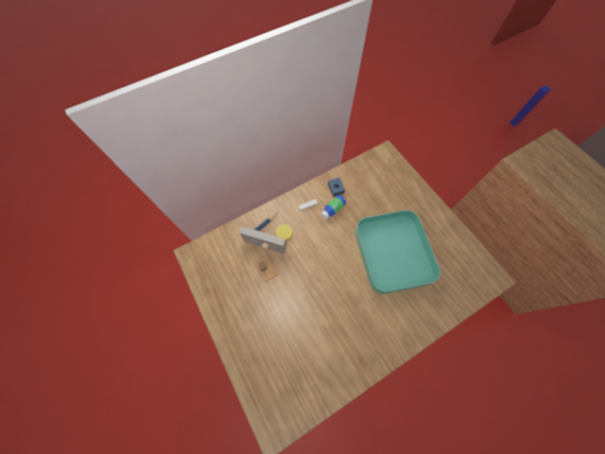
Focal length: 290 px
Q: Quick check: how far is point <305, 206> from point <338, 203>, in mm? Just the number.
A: 125
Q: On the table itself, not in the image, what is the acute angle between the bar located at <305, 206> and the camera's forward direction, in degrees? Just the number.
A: 67
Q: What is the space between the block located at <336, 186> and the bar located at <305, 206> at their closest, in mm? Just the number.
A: 70
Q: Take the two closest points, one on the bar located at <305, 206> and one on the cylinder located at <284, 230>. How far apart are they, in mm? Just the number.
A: 81
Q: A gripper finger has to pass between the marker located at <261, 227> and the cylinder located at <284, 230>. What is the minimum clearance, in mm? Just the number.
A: 40
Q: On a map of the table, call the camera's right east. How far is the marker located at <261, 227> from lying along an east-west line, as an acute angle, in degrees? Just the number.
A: 43
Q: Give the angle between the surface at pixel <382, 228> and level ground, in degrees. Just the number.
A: 0
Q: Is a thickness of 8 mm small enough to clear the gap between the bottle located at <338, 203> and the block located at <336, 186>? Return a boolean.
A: true
